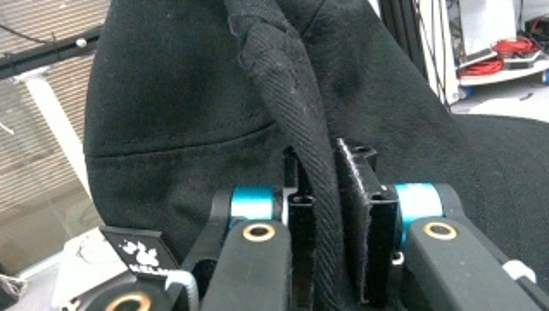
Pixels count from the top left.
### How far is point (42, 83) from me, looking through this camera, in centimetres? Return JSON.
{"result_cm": 172.6}

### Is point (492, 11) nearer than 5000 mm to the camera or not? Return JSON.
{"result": true}

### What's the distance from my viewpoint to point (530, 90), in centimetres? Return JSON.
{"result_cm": 212.7}

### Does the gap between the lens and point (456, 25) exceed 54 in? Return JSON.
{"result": true}

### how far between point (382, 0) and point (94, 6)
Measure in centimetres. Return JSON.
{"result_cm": 163.7}

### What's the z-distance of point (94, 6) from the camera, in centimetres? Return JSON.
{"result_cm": 204.0}

